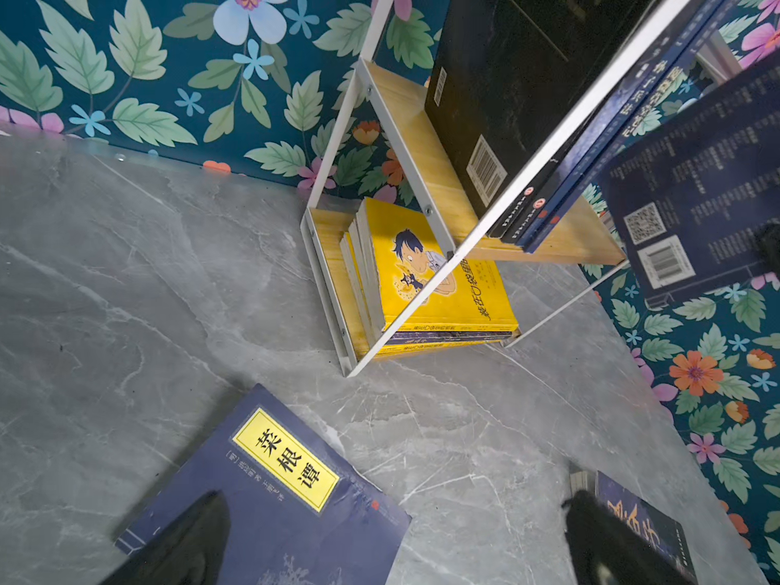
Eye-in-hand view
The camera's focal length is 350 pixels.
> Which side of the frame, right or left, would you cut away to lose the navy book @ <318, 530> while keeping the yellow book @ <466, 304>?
Left
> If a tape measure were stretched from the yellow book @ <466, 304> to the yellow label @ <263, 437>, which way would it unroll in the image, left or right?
Left
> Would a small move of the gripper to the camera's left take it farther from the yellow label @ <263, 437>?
No
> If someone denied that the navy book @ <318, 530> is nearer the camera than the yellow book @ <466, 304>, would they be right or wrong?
Wrong
